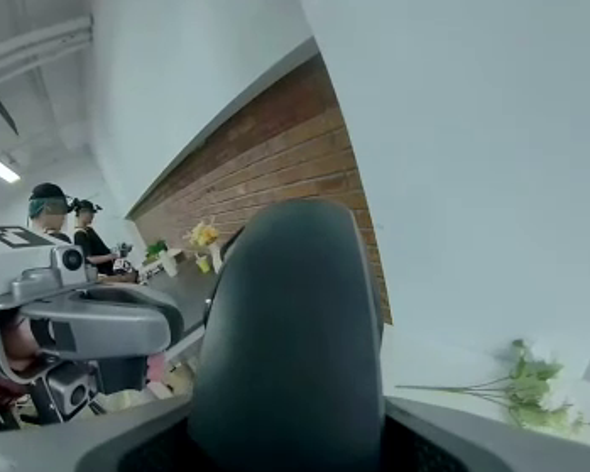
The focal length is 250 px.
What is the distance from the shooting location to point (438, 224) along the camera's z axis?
0.38 meters

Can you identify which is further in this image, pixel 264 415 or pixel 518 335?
pixel 518 335

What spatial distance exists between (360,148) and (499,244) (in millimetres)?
271

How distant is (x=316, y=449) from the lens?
6.2 cm

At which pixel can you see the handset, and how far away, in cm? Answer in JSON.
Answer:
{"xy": [276, 335], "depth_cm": 8.0}

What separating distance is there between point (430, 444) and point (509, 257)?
371mm

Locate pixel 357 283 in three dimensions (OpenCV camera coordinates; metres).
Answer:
(0.023, 0.017, 0.092)

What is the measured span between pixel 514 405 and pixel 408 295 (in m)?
0.28

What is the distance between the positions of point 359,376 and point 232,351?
1.70 inches

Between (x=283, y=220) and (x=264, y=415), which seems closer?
(x=264, y=415)

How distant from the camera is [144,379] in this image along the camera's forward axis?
16.3 centimetres

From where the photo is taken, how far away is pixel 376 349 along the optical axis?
7.9cm

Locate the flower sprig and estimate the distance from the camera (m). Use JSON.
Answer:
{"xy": [526, 388], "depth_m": 0.271}

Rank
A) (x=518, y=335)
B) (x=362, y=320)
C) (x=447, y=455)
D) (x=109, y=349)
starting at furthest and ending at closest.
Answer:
(x=518, y=335)
(x=109, y=349)
(x=362, y=320)
(x=447, y=455)

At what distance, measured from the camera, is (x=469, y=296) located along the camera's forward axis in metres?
0.38

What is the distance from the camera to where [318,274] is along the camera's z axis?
9.4 cm

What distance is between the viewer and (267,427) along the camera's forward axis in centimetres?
6.6

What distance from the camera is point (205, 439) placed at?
65 mm

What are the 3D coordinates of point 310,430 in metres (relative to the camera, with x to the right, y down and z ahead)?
(0.005, 0.060, 0.065)
